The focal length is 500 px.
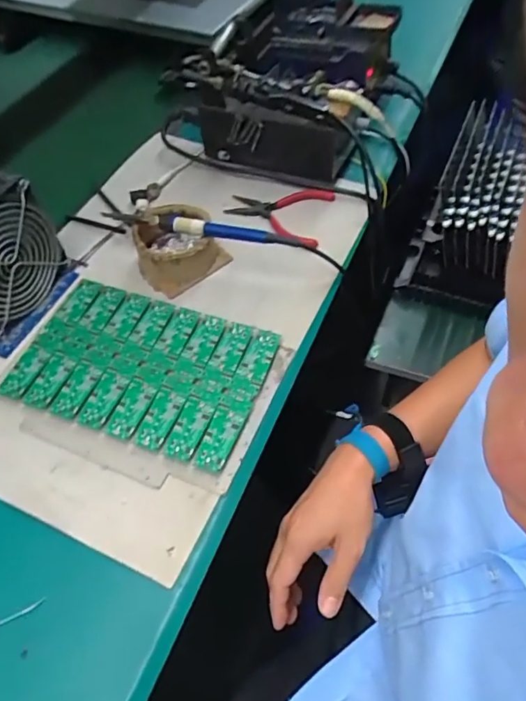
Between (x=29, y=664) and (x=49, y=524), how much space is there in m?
0.096

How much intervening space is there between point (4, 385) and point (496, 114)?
81.2 cm

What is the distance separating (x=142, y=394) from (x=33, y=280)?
17.3 cm

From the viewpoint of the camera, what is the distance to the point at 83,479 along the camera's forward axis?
0.426m

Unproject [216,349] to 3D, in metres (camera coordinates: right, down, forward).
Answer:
(-0.045, -0.001, 0.483)

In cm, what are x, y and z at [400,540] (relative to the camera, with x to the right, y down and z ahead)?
(12.5, 17.3, 44.9)

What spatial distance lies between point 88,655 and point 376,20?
780 millimetres

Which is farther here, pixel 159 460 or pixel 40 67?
pixel 40 67

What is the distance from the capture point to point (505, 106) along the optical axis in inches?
31.40

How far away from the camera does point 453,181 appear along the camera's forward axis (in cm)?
79.2

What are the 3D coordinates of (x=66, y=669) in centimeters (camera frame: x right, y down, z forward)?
(-13.8, 22.5, 35.5)

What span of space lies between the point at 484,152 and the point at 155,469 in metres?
0.701

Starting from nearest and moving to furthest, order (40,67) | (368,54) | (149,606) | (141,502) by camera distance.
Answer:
1. (149,606)
2. (141,502)
3. (368,54)
4. (40,67)

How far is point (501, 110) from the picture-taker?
79.5 cm

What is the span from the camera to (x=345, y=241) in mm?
590

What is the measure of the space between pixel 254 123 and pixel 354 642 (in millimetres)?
578

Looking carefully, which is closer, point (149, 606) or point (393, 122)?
point (149, 606)

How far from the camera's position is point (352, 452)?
0.458m

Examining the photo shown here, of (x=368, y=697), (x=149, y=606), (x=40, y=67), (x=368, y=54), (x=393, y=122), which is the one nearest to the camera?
(x=149, y=606)

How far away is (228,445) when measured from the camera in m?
0.425

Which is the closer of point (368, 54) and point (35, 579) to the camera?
point (35, 579)

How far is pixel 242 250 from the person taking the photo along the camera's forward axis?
0.556 meters

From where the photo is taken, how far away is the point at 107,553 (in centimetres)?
39.3
